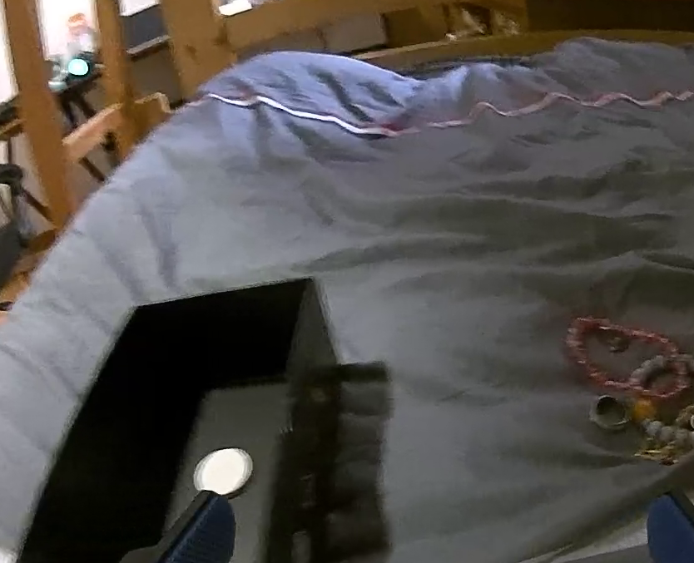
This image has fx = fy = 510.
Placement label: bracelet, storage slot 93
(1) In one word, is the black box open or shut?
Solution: Open
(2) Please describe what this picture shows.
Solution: A black box with a round white object inside rests on grey bedding, with a small group of jewelry lying to the right and wooden bed framing in the background.
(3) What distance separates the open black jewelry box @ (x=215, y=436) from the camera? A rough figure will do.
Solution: 28cm.
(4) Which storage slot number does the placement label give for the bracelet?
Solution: Slot 93
